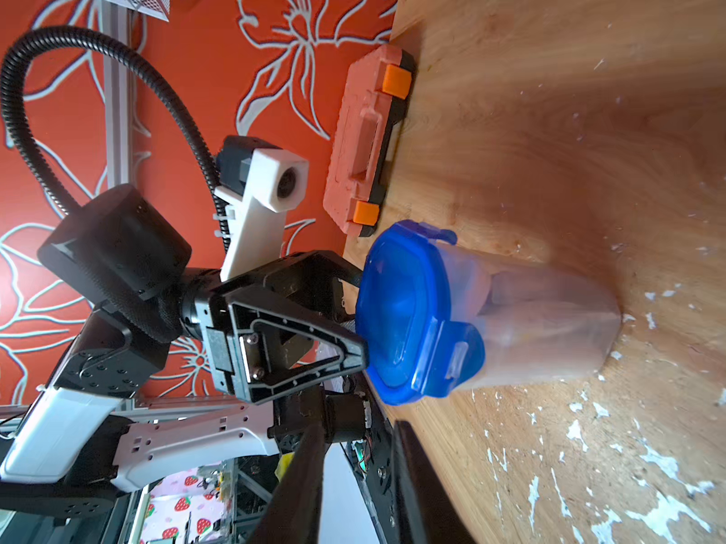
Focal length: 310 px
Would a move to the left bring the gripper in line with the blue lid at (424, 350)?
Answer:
No
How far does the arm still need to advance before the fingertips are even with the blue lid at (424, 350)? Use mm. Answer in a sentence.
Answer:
The forward offset of the blue lid at (424, 350) from the gripper's fingertips along the approach axis is 37 millimetres.
